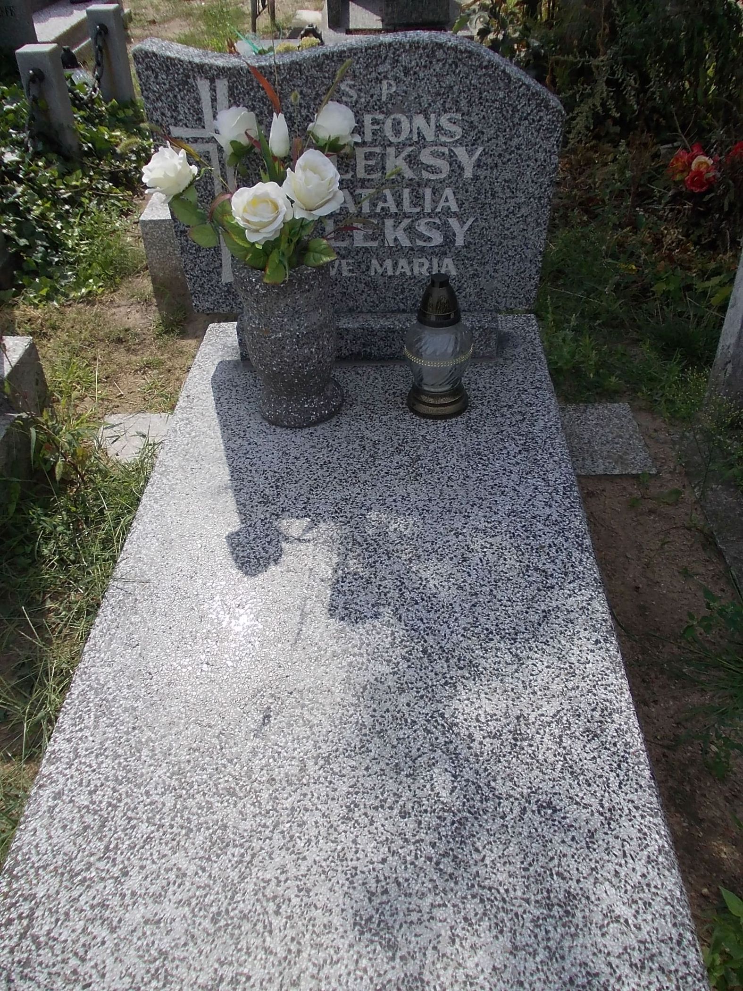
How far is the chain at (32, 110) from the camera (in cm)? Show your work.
Edges: (34, 68), (32, 152)
Physical size ~ 31.0 cm
Size in the image = sqrt((34 - 32)**2 + (152 - 68)**2) = 84 px
Focal length ~ 800 px
Distance from the camera = focal length * physical size / size in the image = 800 * 31.0 / 84 = 295.2 cm
